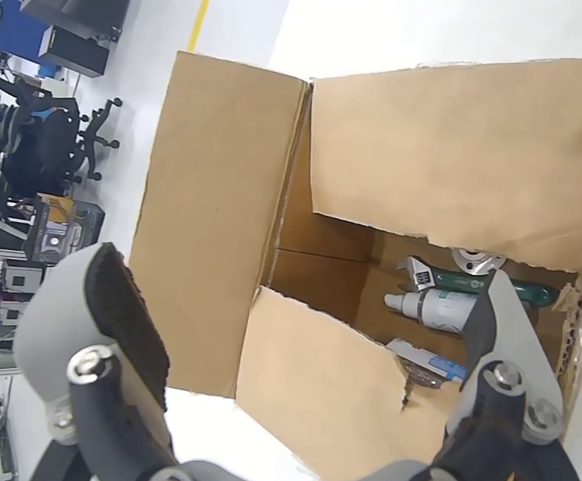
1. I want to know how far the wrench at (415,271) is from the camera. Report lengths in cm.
39.2
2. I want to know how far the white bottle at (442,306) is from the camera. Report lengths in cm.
35.6
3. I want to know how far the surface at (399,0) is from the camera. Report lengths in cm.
46.4
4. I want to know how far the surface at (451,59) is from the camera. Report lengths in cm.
40.5
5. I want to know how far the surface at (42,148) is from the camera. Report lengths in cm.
272.3
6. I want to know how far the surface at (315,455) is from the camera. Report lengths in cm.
27.1
